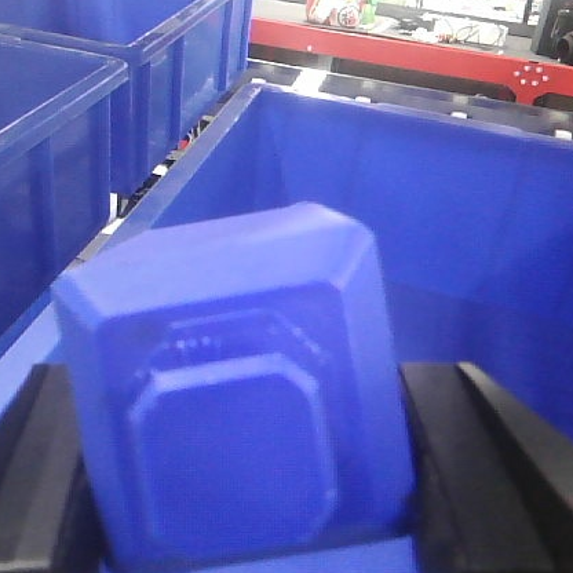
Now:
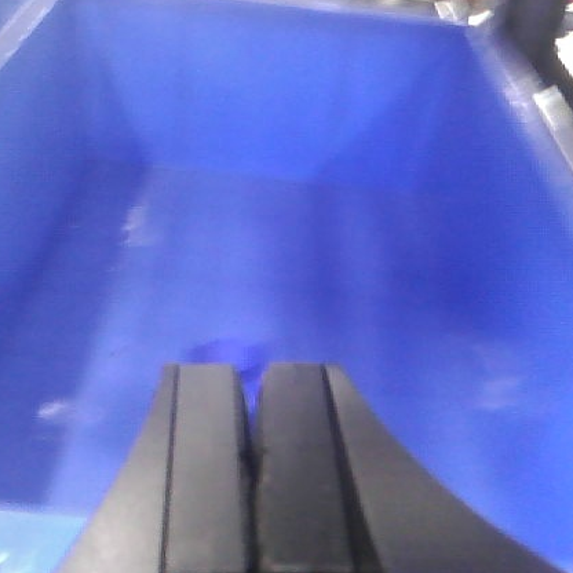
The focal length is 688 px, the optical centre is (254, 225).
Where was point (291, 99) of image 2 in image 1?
[457, 215]
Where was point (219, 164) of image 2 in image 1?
hidden
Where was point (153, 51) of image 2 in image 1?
[327, 156]
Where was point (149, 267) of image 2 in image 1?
hidden
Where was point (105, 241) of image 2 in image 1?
hidden
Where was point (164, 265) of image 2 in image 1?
hidden
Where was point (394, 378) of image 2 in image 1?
hidden
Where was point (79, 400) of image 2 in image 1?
hidden
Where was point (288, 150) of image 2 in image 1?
[448, 263]
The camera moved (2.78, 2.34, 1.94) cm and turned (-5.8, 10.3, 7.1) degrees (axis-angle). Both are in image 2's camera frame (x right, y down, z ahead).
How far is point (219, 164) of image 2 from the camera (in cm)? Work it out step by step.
Match in image 1: hidden, so can't triangulate
Estimated depth ≈ 63.9 cm
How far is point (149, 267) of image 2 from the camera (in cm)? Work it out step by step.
Match in image 1: hidden, so can't triangulate
Estimated depth ≈ 53.1 cm
